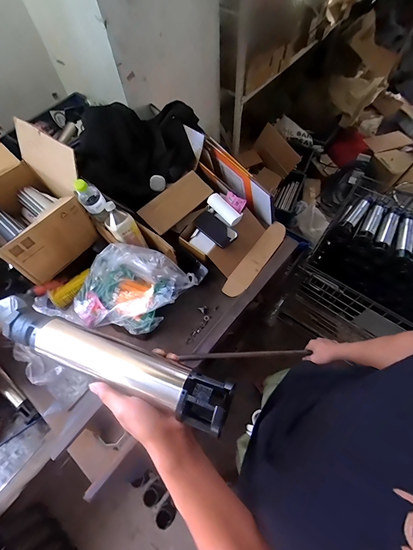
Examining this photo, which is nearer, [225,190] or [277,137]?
[225,190]

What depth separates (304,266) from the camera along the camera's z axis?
104.1 centimetres

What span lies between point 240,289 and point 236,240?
17.4cm

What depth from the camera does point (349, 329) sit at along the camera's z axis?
3.822 ft

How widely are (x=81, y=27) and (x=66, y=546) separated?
2.116 metres

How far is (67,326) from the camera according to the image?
409 mm

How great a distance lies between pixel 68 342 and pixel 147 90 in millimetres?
1282

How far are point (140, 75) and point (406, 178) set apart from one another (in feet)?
7.083

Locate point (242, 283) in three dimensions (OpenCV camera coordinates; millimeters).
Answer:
(126, 29, 929)

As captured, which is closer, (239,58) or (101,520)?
(101,520)

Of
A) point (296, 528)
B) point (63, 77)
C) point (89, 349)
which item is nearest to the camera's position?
point (296, 528)

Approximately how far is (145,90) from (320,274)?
3.725 feet

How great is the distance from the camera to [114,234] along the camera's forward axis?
834mm

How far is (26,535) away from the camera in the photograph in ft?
3.488

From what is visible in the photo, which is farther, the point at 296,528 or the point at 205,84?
the point at 205,84

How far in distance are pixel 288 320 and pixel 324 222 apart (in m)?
0.857

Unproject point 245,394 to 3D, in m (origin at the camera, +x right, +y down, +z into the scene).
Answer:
(0.196, 0.606, 1.344)

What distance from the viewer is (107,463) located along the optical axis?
0.730 metres

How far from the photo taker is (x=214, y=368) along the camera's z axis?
4.503 ft

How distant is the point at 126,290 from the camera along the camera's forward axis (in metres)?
0.853

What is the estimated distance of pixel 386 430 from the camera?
0.268m

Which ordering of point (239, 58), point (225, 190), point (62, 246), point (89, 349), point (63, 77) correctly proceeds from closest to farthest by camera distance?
1. point (89, 349)
2. point (62, 246)
3. point (225, 190)
4. point (63, 77)
5. point (239, 58)

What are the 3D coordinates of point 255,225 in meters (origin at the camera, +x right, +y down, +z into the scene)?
(0.185, -0.189, 1.002)
